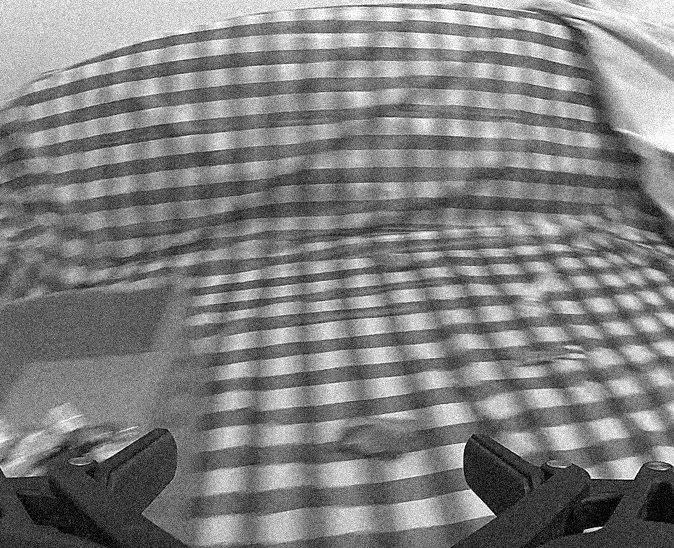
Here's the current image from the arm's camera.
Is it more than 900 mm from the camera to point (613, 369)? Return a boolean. False
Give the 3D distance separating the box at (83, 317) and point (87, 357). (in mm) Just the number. 63
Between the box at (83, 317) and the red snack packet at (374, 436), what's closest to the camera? red snack packet
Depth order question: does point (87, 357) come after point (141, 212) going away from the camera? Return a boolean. False
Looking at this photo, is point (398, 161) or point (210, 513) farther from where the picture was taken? point (398, 161)
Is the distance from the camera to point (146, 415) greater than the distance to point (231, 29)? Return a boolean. False
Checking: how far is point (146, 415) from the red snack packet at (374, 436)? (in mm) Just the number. 219
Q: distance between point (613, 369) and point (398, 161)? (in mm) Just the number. 480
